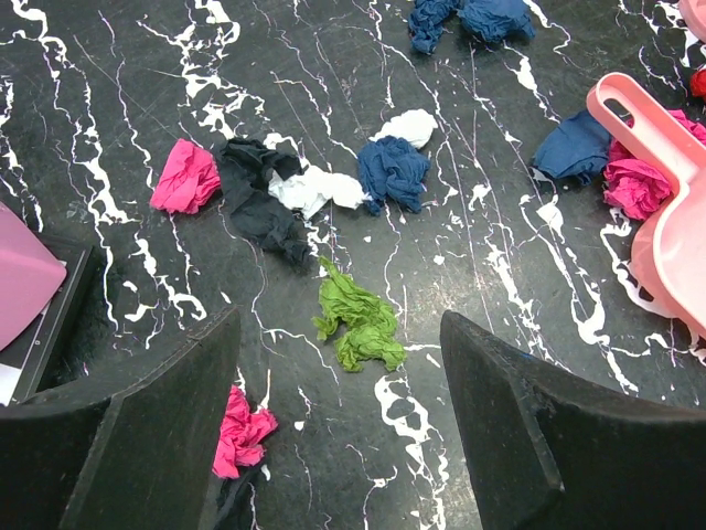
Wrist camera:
How far back from the lens is the green scrap @ x=359, y=320 in inches?
Around 10.5 inches.

Find the depth of pixel x=442, y=403. Measure in inches.
Somewhere near 10.2 inches.

What distance is pixel x=560, y=351 from the camera at in inches?
I'd estimate 10.3 inches.

What distance separates the green scrap @ x=359, y=320 from pixel x=442, y=403 in inches?
About 2.8 inches.

What's the depth to pixel x=120, y=31 in inches?
Estimated at 14.1 inches.

